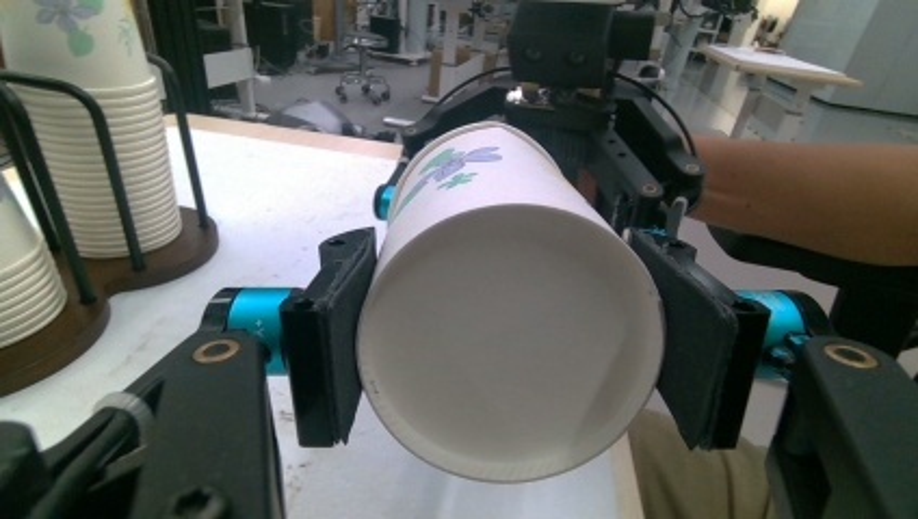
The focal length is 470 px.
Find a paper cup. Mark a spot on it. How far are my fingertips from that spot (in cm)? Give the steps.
Where the fingertips would meet: pixel (502, 285), depth ≈ 11.2 cm
Paper cup: pixel (512, 329), depth ≈ 8.2 cm
Ahead = object depth − fingertip depth = 8.2 − 11.2 = -3.0 cm
Right of the fingertips ≈ -0.1 cm
Down from the fingertips ≈ 0.6 cm
Distance = √(ahead² + right² + down²) = √((-3.0)² + (-0.1)² + 0.6²) = 3.1 cm
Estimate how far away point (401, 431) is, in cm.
8.5
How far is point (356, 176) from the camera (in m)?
0.52
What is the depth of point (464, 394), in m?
0.09
